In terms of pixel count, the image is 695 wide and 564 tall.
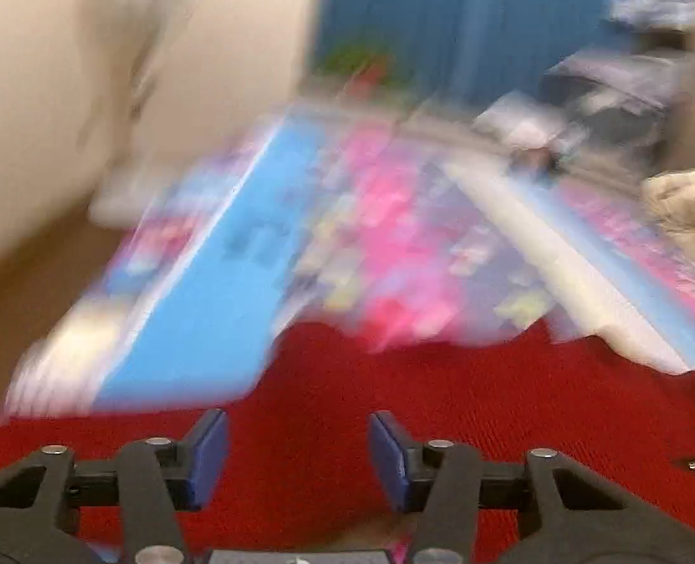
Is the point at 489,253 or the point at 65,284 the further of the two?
the point at 65,284

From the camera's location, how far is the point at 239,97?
1.871 metres

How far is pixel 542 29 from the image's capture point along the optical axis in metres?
2.264

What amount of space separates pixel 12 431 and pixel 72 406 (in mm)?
50

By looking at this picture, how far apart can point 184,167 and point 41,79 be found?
32.45 inches

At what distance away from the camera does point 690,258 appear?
120.1cm

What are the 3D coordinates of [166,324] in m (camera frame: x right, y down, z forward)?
(-0.160, 0.037, 0.398)

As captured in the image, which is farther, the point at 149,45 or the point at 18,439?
the point at 149,45

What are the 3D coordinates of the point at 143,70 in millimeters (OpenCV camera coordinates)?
(-778, -846, 1602)

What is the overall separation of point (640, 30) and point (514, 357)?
2.871 meters

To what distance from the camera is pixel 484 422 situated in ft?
1.065

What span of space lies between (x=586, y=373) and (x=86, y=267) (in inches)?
56.15

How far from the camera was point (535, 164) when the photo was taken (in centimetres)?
196.5

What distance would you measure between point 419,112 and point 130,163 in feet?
4.332

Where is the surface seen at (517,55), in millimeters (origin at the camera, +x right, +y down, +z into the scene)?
(977, -1278, 2339)

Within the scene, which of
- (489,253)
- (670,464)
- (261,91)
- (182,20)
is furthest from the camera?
(261,91)

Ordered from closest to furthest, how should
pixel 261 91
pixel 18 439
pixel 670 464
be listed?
pixel 18 439 < pixel 670 464 < pixel 261 91

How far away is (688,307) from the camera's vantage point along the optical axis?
2.609ft

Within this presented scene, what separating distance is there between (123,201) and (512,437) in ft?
5.978

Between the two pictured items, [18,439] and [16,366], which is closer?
[18,439]

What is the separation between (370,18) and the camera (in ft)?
7.504

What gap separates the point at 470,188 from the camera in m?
1.132

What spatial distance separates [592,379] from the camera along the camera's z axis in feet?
1.337
